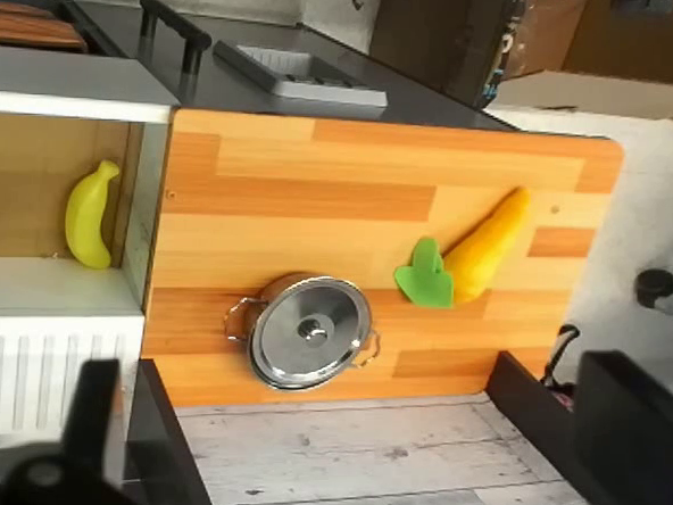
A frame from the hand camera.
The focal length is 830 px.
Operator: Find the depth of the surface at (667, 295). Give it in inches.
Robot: 75.4 in.
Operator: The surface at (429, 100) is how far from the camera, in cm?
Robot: 82.9 cm.
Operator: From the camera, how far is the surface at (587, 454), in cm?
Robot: 16.4 cm.
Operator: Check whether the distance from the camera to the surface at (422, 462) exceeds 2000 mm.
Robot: No.
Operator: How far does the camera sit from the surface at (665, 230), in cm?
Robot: 185.0 cm.
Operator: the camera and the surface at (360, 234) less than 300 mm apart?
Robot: No.
